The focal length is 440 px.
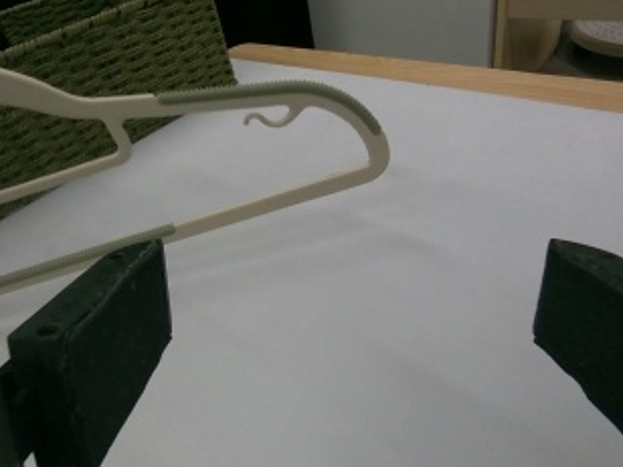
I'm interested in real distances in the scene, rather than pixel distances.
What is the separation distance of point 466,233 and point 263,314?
0.426ft

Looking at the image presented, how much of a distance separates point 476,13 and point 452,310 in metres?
1.404

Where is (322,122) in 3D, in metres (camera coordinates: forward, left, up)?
(0.411, -0.011, 0.104)

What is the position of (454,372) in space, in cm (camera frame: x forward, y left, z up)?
(20.1, -6.5, -6.4)

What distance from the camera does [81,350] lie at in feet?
0.213

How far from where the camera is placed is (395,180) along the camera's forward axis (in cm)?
32.0

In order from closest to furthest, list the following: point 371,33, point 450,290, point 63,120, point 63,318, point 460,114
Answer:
point 63,318, point 450,290, point 460,114, point 63,120, point 371,33

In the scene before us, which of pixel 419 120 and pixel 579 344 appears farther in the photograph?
pixel 419 120

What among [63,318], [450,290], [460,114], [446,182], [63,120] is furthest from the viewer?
[63,120]

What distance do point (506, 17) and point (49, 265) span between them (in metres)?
1.453

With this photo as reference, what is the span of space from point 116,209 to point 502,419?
12.56 inches

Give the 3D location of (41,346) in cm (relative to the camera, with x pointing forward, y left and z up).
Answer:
(6.1, 3.7, -1.6)

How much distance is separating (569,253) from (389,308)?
6.09 inches

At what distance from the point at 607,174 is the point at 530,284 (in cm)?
11.1

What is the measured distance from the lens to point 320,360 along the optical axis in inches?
8.68

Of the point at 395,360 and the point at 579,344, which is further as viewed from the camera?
the point at 395,360

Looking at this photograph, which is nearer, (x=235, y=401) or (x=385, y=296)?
(x=235, y=401)

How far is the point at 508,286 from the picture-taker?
9.09 inches

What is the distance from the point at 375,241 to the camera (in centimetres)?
27.6

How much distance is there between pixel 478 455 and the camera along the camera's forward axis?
6.82 inches

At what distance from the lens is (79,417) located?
2.54 inches

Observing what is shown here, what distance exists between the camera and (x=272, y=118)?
0.438 m

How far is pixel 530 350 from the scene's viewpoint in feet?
0.662
